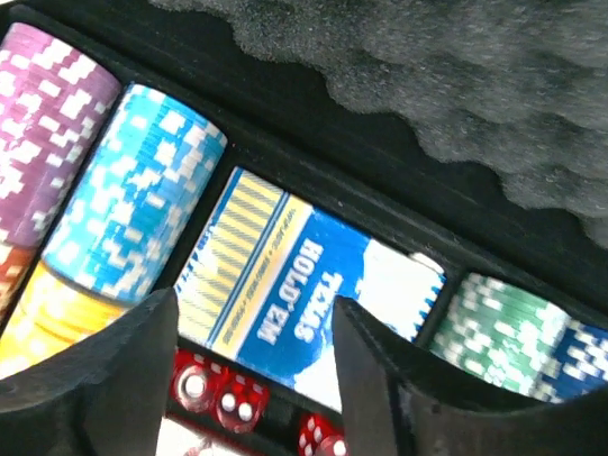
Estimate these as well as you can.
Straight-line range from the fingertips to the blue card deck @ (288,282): 3.5 cm.
